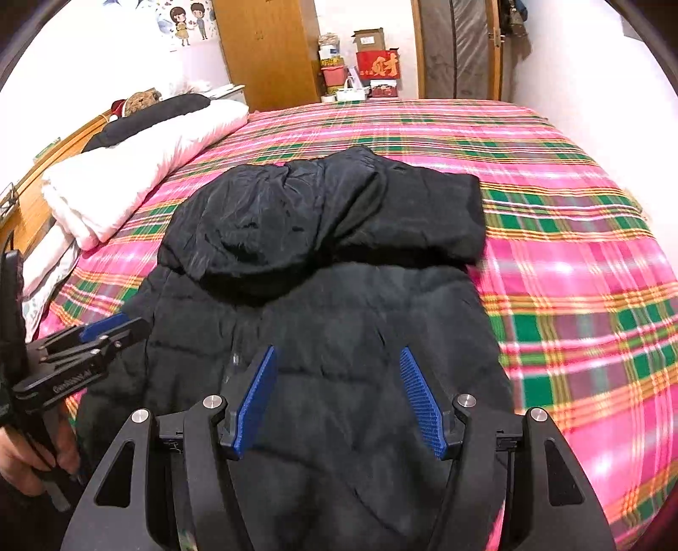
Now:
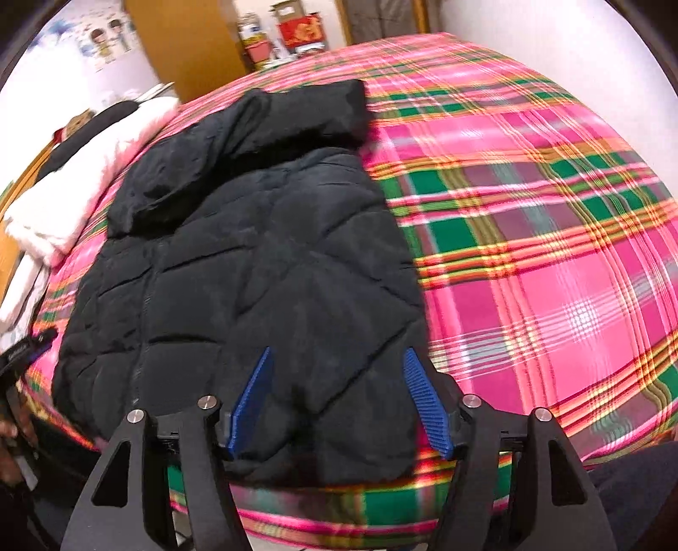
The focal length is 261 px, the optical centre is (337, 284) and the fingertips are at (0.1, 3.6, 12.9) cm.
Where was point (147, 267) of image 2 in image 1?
[223, 346]
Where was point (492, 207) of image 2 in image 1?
[570, 364]
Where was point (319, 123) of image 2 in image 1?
[446, 238]
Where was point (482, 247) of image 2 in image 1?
[556, 405]
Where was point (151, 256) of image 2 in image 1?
[230, 335]
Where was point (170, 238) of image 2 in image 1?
[258, 323]
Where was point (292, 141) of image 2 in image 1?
[414, 248]
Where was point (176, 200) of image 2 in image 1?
[268, 277]
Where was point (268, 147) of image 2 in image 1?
[386, 247]
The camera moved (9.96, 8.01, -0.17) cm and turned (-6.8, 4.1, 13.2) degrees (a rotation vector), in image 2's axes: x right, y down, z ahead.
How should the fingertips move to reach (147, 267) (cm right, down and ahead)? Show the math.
In image 1: (223, 346)
Lens distortion: too large to triangulate
Estimated depth: about 23.8 cm
Right of the camera: about -21.5 cm
Down from the camera: about -2.0 cm
Offset = (right, down, depth) - fingertips = (-21.5, -2.0, 23.8) - (0.1, 3.6, 12.9) = (-21.6, -5.6, 10.9) cm
Between the fingers? no
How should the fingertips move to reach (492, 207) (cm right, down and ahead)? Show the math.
In image 1: (570, 364)
Lens distortion: too large to triangulate
Estimated depth: about 21.0 cm
Right of the camera: about 14.9 cm
Down from the camera: about -7.5 cm
Offset = (right, down, depth) - fingertips = (14.9, -7.5, 21.0) - (0.1, 3.6, 12.9) = (14.8, -11.1, 8.1) cm
Between the fingers? no
